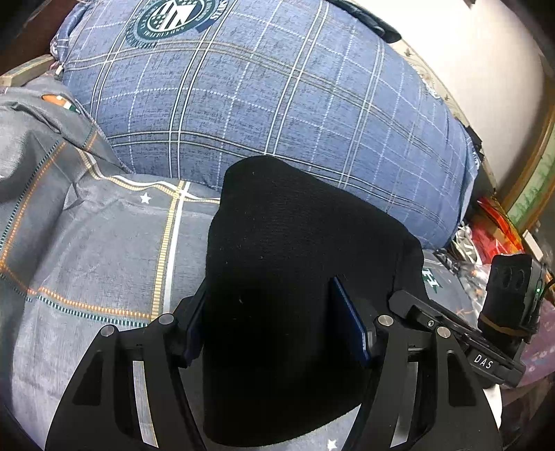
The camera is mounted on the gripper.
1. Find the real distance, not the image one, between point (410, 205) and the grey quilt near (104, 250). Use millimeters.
That's roughly 639 mm.
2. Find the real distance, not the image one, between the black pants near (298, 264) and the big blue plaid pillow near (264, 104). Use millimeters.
That's roughly 293 mm.
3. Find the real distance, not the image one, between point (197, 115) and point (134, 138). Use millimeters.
That's roughly 113 mm.
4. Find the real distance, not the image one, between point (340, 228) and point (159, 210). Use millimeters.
That's roughly 243 mm.
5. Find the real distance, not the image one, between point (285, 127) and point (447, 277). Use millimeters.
That's roughly 660 mm.
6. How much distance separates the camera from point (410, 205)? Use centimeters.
I'd say 49.0 cm.
